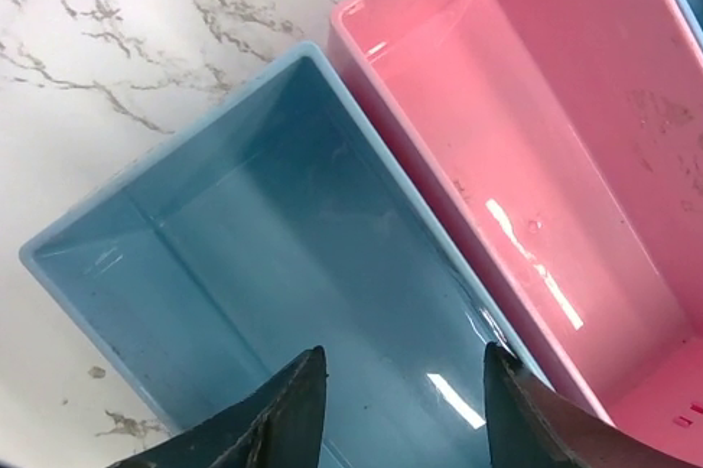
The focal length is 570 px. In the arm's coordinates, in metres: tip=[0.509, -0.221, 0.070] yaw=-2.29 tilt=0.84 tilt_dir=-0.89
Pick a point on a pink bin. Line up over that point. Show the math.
Pink bin: pixel (589, 201)
Spot straight below the gripper: (377, 334)
Error right in the picture ≈ 0.081 m
Error up in the picture ≈ 0.047 m
Picture right, in the arm's axes = (cos(yaw), sin(yaw)) = (cos(-2.29), sin(-2.29)) = (-0.659, -0.752)
Picture up, in the arm's axes = (-sin(yaw), cos(yaw)) = (0.752, -0.659)
Move = error right · picture right + error up · picture up = 0.081 · (-0.659, -0.752) + 0.047 · (0.752, -0.659) = (-0.018, -0.092) m
Target = tip + move = (0.509, -0.221) + (-0.018, -0.092) = (0.491, -0.313) m
Distance to move = √((-0.018)² + (-0.092)²) = 0.094 m
Lined up to begin with (within 0.02 m)? 0.094 ≥ 0.02, so no
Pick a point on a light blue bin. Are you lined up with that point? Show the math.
Light blue bin: pixel (230, 260)
Spot straight below the gripper: (377, 334)
Error right in the picture ≈ -0.049 m
Error up in the picture ≈ 0.027 m
Picture right, in the arm's axes = (cos(yaw), sin(yaw)) = (cos(-2.29), sin(-2.29)) = (-0.659, -0.752)
Picture up, in the arm's axes = (-sin(yaw), cos(yaw)) = (0.752, -0.659)
Move = error right · picture right + error up · picture up = -0.049 · (-0.659, -0.752) + 0.027 · (0.752, -0.659) = (0.053, 0.019) m
Target = tip + move = (0.509, -0.221) + (0.053, 0.019) = (0.562, -0.202) m
Distance to move = √(0.053² + 0.019²) = 0.056 m
Lined up (within 0.02 m)? 0.056 ≥ 0.02, so no
